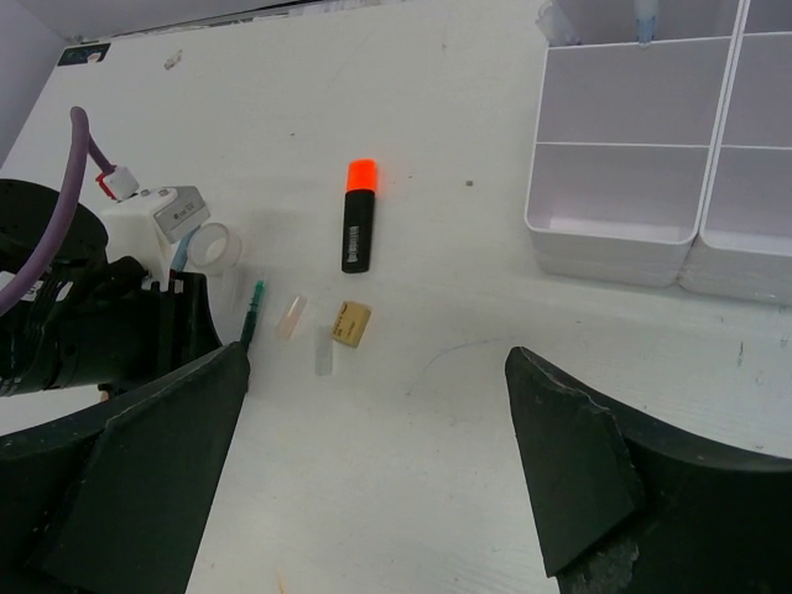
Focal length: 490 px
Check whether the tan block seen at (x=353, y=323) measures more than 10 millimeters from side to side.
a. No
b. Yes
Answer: b
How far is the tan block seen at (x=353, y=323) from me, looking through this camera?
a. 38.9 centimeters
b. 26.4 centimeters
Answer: a
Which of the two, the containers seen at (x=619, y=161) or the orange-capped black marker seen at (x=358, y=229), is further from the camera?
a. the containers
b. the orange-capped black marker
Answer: b
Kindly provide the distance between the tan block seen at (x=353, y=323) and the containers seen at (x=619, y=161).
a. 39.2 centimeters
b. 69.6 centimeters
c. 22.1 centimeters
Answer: c
